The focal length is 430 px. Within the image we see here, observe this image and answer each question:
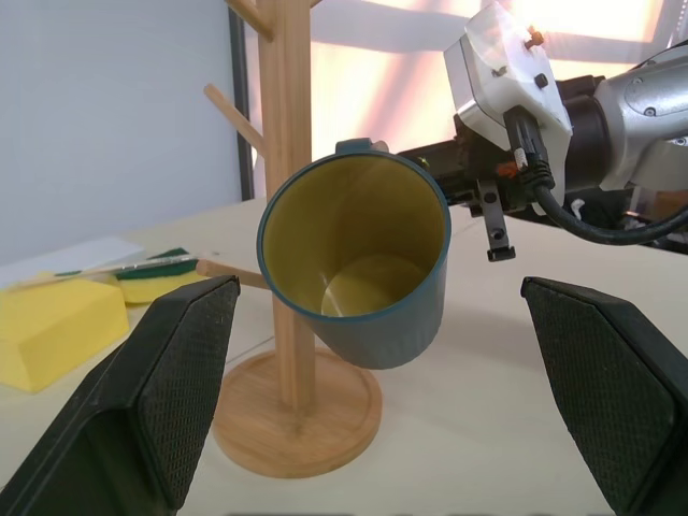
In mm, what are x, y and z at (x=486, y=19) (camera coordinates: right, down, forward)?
(59, -100, 174)

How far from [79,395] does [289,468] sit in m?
0.237

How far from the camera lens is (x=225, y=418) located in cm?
30.0

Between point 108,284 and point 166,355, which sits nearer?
point 166,355

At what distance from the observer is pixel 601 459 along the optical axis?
7.2 centimetres

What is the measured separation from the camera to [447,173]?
0.765 feet

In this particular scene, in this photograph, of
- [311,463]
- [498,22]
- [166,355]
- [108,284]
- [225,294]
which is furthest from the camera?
[108,284]

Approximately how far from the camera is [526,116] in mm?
169

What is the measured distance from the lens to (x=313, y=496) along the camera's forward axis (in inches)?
10.17

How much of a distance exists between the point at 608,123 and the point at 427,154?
0.093m

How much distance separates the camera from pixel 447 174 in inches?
9.20

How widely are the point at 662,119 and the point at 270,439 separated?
0.960ft

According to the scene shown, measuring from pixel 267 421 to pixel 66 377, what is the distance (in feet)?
0.616

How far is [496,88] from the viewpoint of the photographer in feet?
0.545

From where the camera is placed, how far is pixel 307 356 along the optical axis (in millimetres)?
306

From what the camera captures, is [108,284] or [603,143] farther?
[108,284]

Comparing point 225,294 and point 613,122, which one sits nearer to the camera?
point 225,294

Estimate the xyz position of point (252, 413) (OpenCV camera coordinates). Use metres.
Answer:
(-0.066, 0.111, 0.304)

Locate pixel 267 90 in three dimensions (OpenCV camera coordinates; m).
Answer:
(-0.042, -0.093, 0.231)

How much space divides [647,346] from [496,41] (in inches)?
5.70

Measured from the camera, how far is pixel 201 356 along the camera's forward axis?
0.078 m

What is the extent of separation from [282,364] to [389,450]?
9.6cm

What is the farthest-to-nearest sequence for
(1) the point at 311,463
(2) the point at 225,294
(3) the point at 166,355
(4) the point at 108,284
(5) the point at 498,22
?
(4) the point at 108,284 > (1) the point at 311,463 > (5) the point at 498,22 > (2) the point at 225,294 > (3) the point at 166,355
